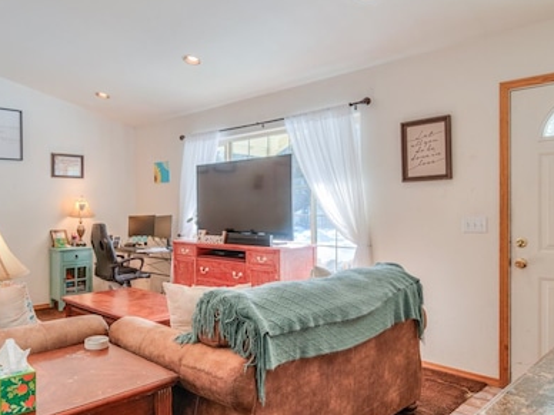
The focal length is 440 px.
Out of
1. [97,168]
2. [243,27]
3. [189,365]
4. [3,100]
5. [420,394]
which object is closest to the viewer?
[189,365]

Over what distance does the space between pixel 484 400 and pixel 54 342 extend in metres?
2.56

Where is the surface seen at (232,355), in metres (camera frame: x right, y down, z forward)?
(-0.17, 0.56, 1.66)

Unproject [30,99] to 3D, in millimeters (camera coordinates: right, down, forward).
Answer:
(-2934, -1291, 5050)

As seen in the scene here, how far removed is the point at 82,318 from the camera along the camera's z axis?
2.11m

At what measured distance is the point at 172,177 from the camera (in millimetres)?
5613

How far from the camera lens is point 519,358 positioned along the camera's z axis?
3112 mm

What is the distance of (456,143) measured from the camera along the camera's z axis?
3353mm

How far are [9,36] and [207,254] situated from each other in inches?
106

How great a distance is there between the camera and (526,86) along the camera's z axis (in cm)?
307

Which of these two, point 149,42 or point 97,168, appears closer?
point 149,42

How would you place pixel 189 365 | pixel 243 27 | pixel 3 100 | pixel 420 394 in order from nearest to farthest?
pixel 189 365 → pixel 420 394 → pixel 243 27 → pixel 3 100

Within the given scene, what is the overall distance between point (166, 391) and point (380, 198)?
2592 mm

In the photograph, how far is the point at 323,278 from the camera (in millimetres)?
2192

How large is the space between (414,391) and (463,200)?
142cm

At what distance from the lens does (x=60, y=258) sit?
199 inches

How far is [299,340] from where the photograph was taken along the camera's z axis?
1789 mm

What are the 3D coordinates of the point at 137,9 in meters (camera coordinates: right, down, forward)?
(-1.02, -1.44, 3.15)

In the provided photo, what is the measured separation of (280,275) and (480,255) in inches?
60.0

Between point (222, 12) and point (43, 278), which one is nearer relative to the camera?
point (222, 12)

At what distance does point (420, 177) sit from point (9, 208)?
14.4 ft

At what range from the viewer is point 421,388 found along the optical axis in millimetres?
2897

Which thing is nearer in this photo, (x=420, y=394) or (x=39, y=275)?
(x=420, y=394)
